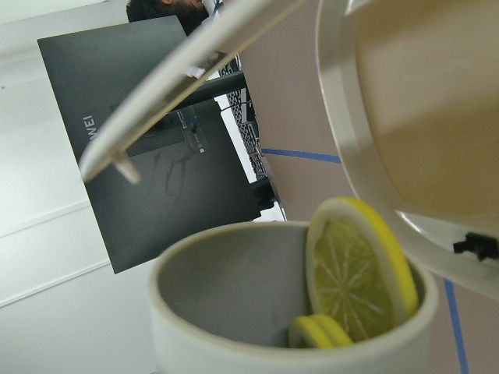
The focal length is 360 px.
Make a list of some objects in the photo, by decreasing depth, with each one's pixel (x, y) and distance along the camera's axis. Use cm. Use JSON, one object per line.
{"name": "black computer monitor", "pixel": [194, 180], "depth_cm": 76.0}
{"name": "white plastic lid", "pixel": [410, 89], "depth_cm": 18.2}
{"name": "lemon slice", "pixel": [359, 275], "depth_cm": 12.0}

